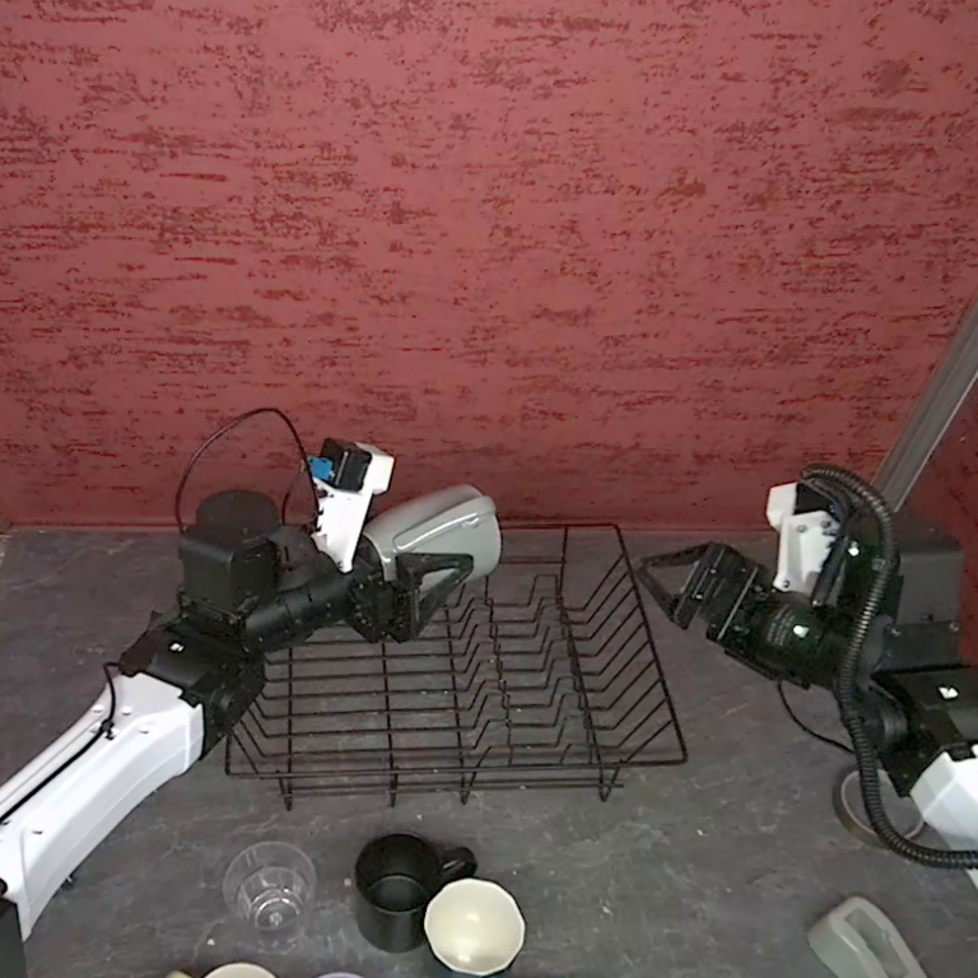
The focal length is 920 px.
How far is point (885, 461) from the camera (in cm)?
117.8
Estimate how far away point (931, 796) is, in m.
0.526
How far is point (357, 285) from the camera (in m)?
0.987
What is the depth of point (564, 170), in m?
0.890
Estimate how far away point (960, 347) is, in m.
1.031
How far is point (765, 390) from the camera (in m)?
1.110
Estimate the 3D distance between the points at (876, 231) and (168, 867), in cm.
98.0
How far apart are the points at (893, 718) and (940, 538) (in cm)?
11.9
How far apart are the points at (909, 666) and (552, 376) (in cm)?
60.8
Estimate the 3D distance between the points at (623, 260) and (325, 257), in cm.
31.2
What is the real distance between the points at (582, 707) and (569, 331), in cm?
42.1
